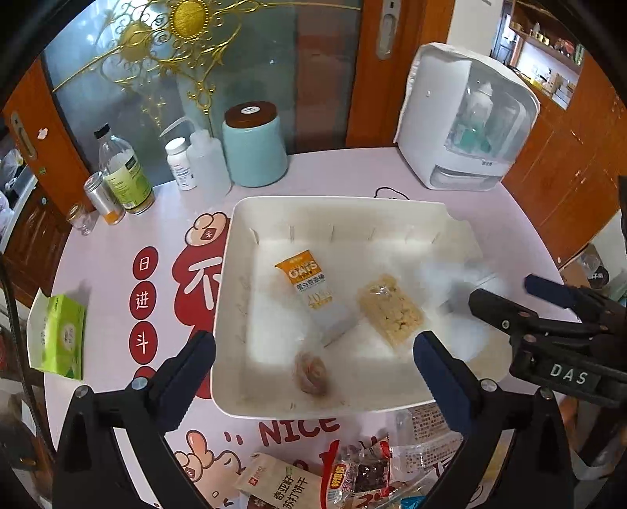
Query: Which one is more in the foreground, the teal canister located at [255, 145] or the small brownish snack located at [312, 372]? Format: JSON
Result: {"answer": "small brownish snack"}
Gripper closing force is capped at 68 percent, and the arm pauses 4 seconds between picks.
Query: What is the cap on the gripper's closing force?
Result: The closing force is capped at 68 percent.
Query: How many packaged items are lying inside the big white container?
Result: Three items
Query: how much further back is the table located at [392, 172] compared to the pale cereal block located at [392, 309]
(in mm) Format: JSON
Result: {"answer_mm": 172}
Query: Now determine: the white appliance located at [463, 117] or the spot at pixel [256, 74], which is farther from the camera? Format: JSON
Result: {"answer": "spot at pixel [256, 74]"}
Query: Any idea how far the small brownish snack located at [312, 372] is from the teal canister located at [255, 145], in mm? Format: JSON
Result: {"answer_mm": 330}
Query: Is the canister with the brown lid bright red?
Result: No, its body is a teal colour.
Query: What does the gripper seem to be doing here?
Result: It seems to be moving small packaged food items into or out of a shallow container on a table.
